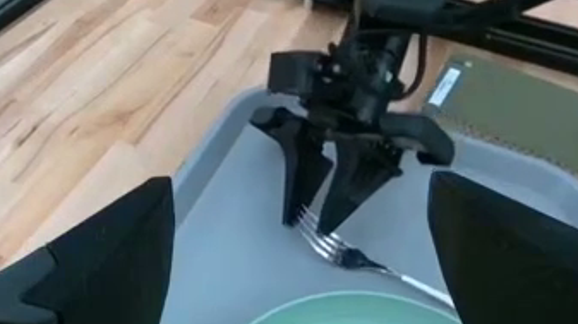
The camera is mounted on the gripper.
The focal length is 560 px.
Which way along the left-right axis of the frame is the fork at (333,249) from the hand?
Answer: right
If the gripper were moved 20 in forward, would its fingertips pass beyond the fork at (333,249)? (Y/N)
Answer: Y
